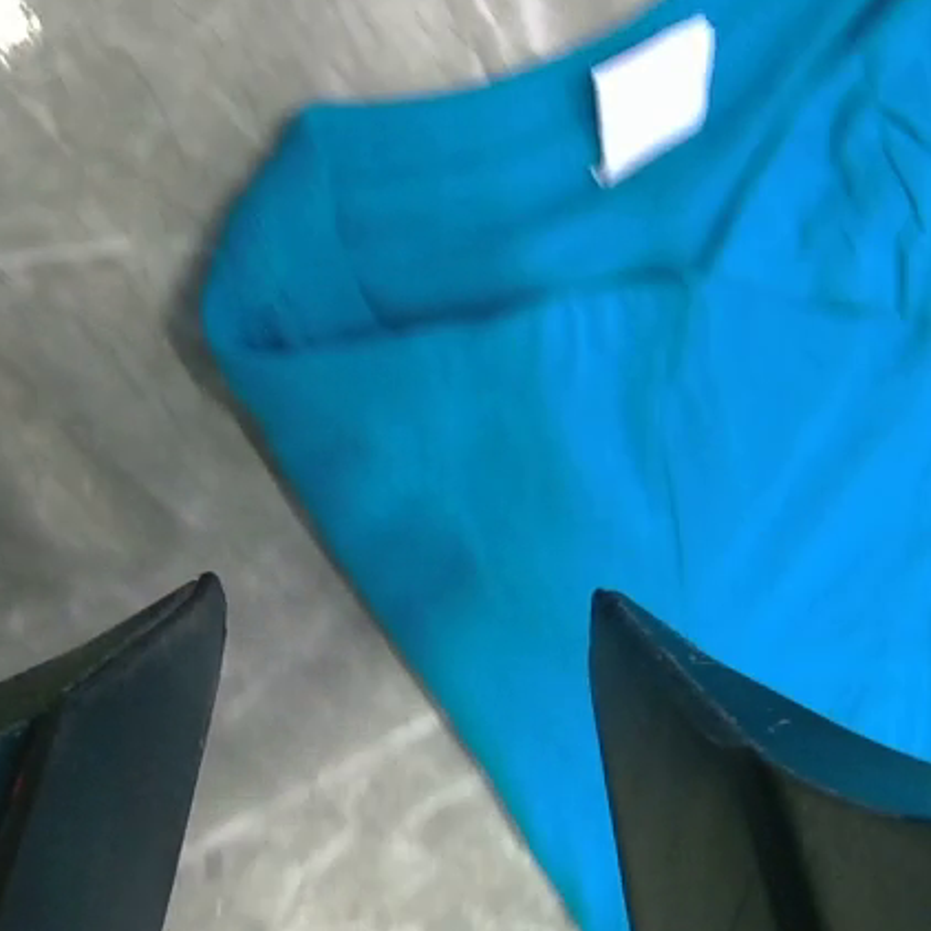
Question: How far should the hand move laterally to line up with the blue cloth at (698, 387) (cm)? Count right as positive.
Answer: 7

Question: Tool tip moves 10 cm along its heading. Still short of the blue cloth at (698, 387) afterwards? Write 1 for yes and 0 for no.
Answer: 0

